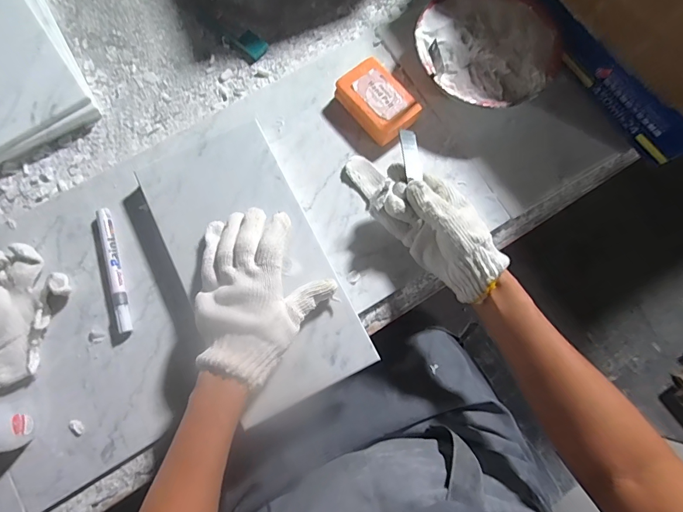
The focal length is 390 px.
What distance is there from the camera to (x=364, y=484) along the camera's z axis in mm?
371

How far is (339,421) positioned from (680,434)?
130.2cm

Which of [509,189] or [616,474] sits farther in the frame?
[509,189]

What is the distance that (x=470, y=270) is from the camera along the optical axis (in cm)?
40.3

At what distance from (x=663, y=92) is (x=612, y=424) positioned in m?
0.35

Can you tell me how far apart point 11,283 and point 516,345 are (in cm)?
53.3

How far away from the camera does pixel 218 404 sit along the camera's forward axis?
0.32 meters

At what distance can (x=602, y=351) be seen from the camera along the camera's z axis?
131.2 cm

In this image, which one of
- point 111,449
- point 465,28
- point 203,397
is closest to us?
point 203,397

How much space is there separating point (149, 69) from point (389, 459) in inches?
21.71

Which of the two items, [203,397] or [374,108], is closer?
[203,397]

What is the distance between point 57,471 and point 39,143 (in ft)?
1.24

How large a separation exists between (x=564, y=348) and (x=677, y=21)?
328mm

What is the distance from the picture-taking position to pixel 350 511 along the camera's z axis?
36.0cm

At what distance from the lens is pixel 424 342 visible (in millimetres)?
523

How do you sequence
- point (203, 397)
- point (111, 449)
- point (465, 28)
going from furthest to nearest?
1. point (465, 28)
2. point (111, 449)
3. point (203, 397)

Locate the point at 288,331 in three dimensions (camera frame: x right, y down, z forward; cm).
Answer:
(-5.1, 7.0, 36.4)

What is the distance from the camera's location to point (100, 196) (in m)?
0.45

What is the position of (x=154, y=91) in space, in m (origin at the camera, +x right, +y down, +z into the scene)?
(-0.246, -0.215, 0.497)

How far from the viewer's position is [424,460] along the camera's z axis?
1.297 ft

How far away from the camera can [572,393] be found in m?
0.36

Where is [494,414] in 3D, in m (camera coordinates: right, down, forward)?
(0.179, 0.188, 0.483)

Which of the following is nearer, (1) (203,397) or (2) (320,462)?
(1) (203,397)
